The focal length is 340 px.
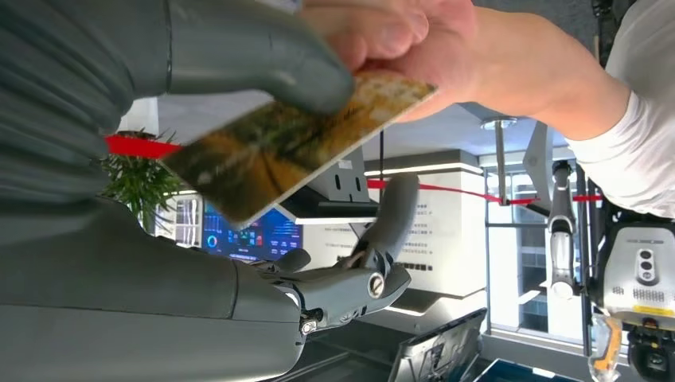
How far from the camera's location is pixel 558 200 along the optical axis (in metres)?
1.567

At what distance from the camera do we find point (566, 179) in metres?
1.580

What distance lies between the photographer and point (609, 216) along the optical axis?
1423mm

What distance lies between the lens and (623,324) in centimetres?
136.5
